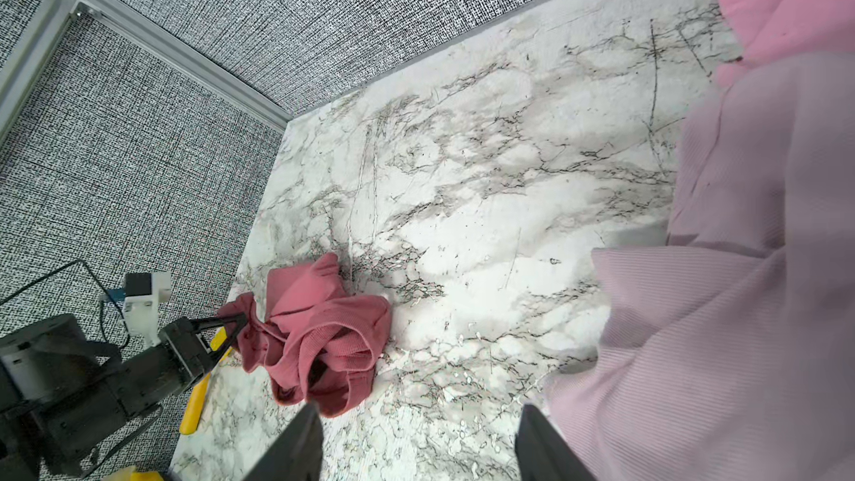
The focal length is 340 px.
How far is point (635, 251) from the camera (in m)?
0.21
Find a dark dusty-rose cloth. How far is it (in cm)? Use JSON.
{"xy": [318, 340], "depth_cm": 34.4}
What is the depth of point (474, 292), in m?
0.32
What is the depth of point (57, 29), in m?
0.55
